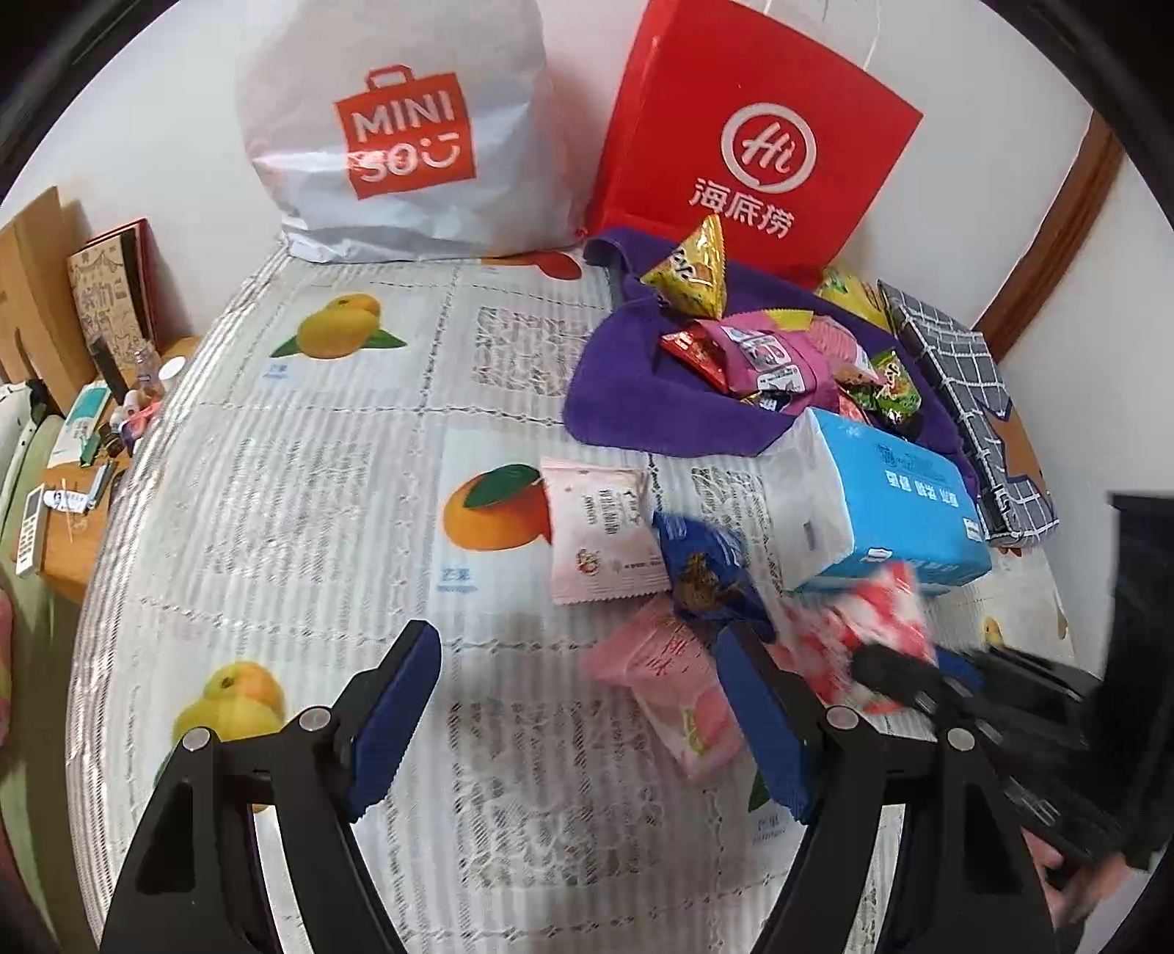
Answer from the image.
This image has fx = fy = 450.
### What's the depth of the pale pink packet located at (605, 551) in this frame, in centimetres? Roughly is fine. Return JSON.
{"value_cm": 19}

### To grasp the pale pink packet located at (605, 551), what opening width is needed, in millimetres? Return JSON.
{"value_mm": 41}

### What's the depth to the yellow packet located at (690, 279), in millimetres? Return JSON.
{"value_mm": 256}

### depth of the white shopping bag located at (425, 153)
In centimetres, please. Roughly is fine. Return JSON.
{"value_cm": 22}

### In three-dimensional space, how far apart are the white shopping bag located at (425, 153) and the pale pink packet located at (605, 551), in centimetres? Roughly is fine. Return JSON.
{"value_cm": 28}

